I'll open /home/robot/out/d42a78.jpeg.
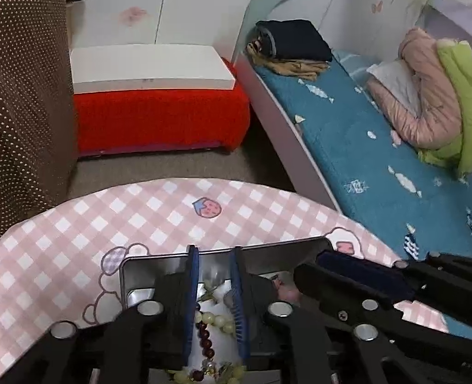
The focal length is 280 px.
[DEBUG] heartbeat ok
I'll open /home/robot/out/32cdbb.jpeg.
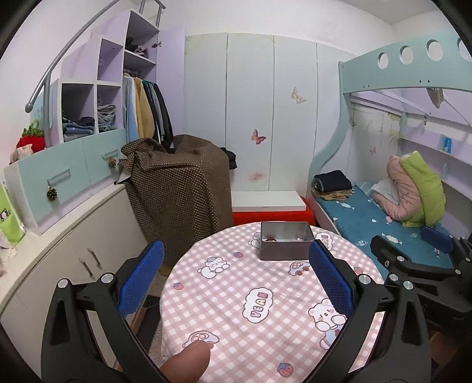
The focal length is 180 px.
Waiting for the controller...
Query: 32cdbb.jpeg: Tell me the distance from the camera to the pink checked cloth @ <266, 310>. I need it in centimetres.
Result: About 31.7 centimeters from the camera.
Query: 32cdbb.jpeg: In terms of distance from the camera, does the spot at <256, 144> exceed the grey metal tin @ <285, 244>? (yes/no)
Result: Yes.
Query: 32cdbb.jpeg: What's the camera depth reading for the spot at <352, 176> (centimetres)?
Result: Around 157.2 centimeters.
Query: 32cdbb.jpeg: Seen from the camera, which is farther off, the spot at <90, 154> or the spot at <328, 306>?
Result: The spot at <90, 154> is further away.
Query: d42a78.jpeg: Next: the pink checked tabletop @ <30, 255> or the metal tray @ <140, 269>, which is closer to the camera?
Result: The metal tray, it seems.
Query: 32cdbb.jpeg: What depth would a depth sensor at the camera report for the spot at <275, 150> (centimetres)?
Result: Looks like 153.7 centimeters.
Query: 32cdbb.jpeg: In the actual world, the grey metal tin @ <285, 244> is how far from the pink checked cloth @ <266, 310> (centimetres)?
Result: They're about 17.3 centimeters apart.
